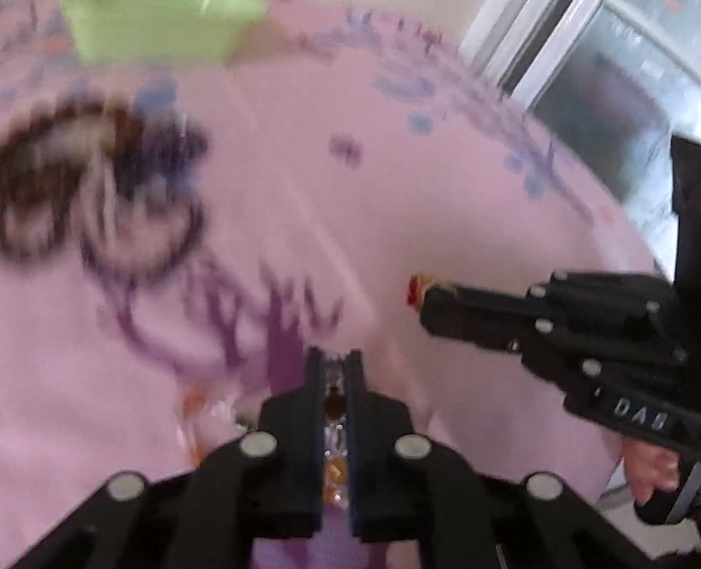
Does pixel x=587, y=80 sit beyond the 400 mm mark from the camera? Yes.
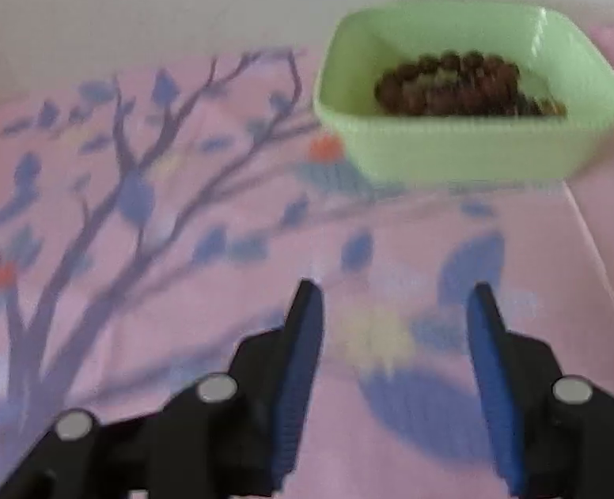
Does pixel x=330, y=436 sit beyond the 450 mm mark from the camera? No.
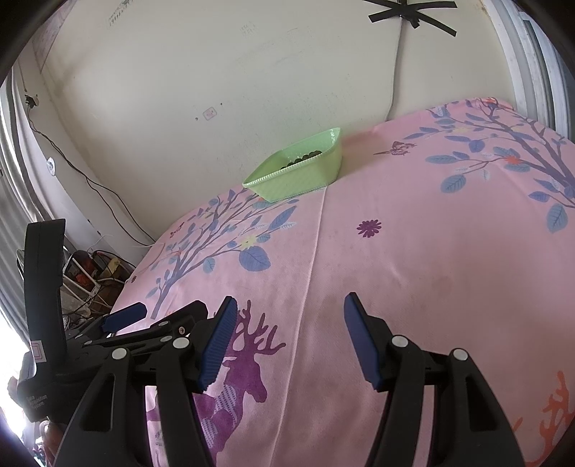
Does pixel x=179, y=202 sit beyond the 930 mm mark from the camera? No.
